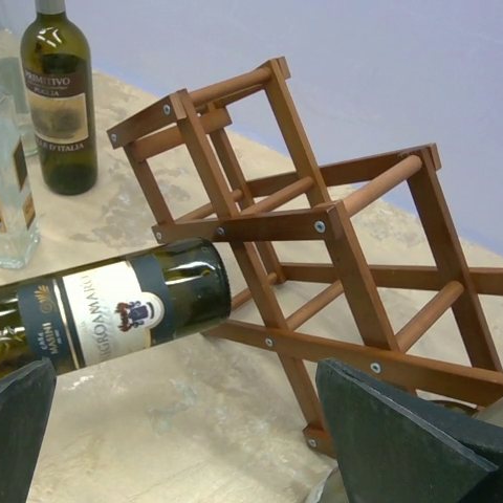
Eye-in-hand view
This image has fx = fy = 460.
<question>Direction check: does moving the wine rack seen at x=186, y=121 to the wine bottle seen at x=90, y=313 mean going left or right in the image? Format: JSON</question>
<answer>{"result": "left"}</answer>
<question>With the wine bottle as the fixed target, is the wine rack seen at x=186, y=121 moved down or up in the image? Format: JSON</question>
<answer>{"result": "down"}</answer>
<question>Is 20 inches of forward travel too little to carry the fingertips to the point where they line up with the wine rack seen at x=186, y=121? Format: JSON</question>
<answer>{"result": false}</answer>
